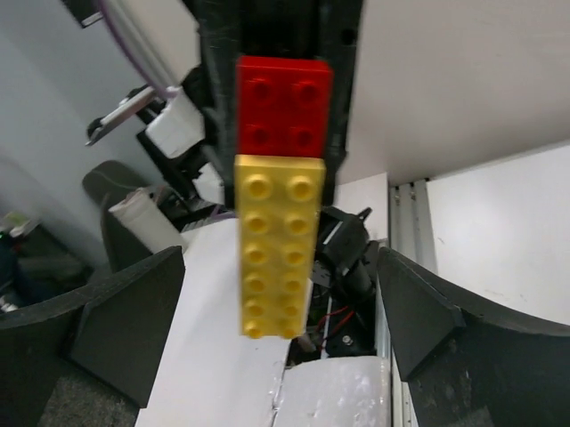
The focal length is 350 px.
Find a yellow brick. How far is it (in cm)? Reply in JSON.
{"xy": [278, 189], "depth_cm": 13.0}
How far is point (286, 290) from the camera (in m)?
0.155
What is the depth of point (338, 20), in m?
0.158
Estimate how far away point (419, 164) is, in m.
0.690
